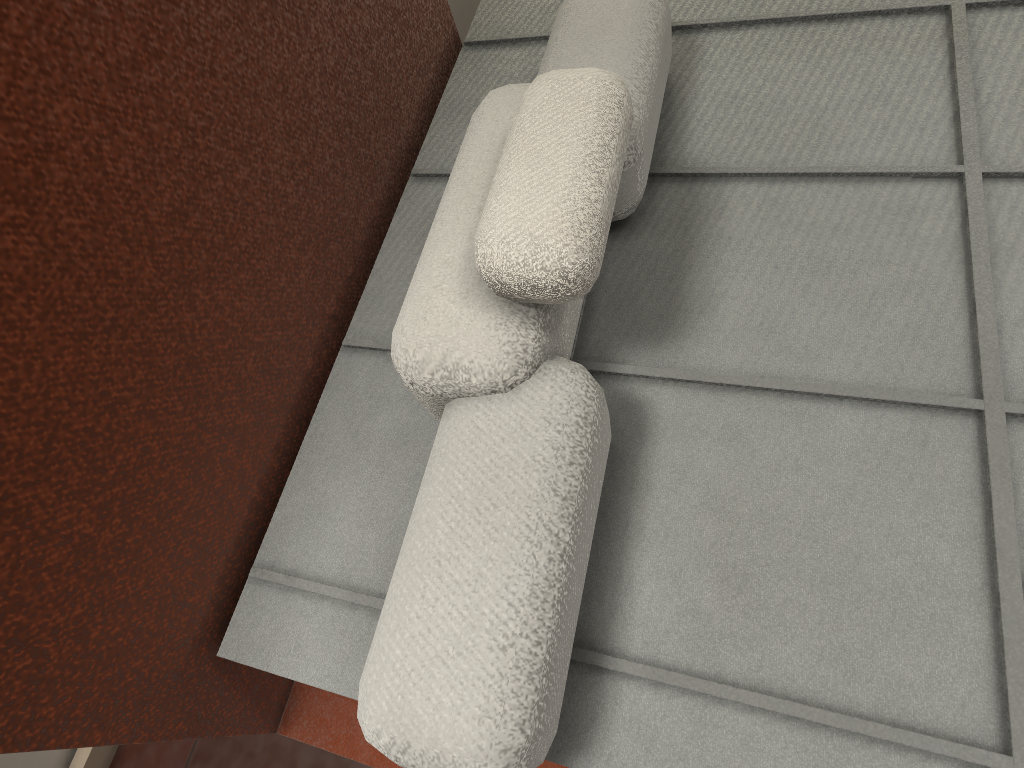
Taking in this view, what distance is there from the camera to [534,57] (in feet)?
4.646

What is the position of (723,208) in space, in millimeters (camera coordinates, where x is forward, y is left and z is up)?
(1092, -380, 315)

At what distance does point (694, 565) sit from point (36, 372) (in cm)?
84.2

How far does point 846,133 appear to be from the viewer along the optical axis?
110.2 cm

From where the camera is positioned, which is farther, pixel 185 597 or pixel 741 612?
pixel 185 597

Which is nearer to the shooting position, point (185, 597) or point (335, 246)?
point (185, 597)

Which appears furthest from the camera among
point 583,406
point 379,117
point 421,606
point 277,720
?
point 379,117

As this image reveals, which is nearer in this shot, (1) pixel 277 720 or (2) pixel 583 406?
(2) pixel 583 406

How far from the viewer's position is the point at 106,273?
29.53 inches

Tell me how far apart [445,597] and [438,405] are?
0.267 m

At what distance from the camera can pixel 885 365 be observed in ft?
2.933

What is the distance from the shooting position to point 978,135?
3.391 ft

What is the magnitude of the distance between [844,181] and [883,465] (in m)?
0.519

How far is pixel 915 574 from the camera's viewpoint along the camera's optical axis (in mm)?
765

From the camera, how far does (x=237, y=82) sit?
909mm

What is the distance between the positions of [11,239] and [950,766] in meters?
1.173

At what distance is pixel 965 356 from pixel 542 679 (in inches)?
29.41

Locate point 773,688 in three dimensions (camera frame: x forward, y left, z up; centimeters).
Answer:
(74.7, -32.1, -37.4)

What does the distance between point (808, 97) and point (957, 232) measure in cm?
39.2

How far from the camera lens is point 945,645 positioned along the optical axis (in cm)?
72.5

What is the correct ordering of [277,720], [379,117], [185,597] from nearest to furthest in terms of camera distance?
1. [185,597]
2. [277,720]
3. [379,117]

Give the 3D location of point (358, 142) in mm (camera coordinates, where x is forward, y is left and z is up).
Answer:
(1211, 306, 481)

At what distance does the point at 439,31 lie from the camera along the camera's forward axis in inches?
57.93
